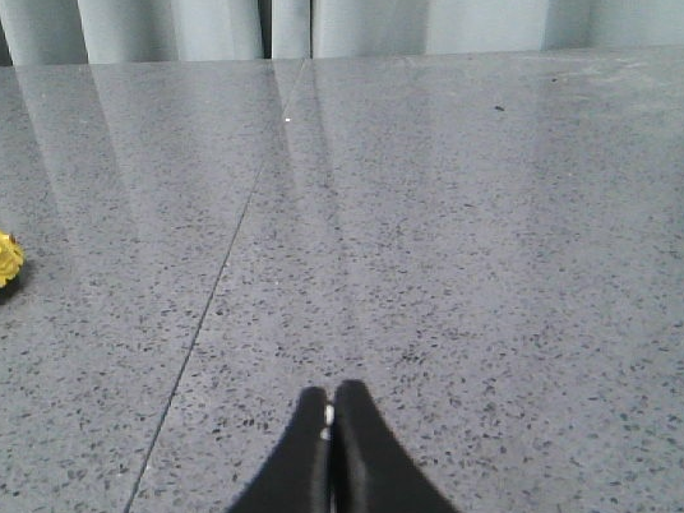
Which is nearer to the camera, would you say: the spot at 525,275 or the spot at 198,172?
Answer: spot at 525,275
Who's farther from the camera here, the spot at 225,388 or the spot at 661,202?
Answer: spot at 661,202
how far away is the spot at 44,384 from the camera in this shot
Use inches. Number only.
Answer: 9
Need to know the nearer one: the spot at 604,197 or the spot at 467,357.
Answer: spot at 467,357
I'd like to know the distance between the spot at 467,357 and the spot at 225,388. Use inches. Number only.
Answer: 3
